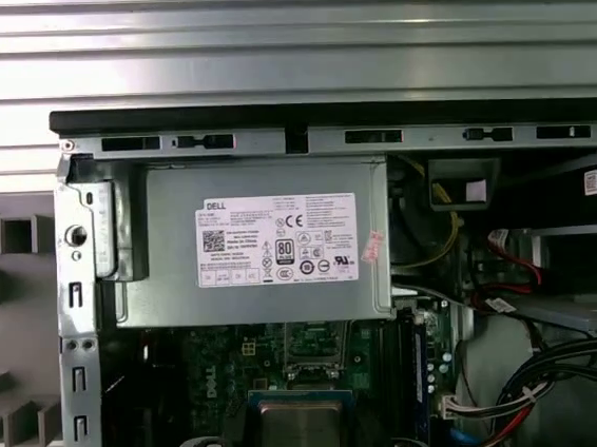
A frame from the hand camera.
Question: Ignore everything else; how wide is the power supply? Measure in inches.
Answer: To grasp the power supply, the gripper must open about 3.1 inches.

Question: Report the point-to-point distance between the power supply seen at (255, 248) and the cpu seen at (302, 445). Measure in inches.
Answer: From the power supply to the cpu it is 3.6 inches.

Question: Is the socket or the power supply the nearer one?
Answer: Between the power supply and the socket, the nearer to the camera turns out to be the power supply.

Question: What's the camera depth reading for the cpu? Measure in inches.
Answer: In this image, the depth of the cpu is roughly 5.8 inches.

